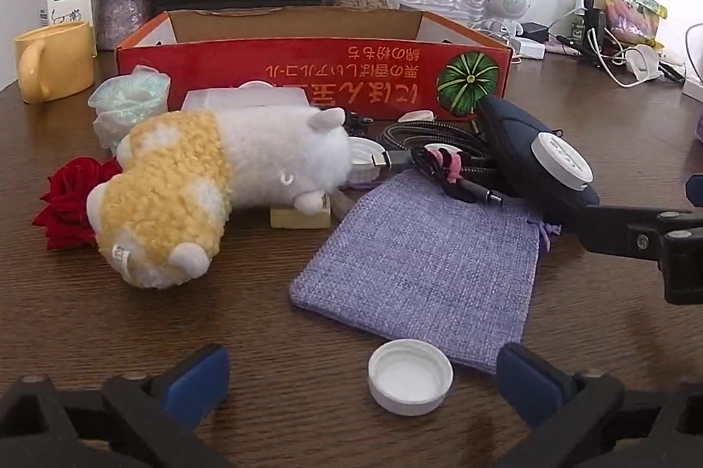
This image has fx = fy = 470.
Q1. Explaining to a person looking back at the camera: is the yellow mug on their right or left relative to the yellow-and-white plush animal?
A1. right

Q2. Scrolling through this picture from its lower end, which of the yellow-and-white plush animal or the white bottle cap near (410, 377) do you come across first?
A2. the white bottle cap

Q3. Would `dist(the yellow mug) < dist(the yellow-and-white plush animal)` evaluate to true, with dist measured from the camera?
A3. no

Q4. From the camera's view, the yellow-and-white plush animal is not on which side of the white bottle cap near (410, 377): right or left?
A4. right

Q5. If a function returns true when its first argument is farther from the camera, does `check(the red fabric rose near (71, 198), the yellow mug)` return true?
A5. no

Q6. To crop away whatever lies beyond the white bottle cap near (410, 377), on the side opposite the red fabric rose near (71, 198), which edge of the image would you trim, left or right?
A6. right

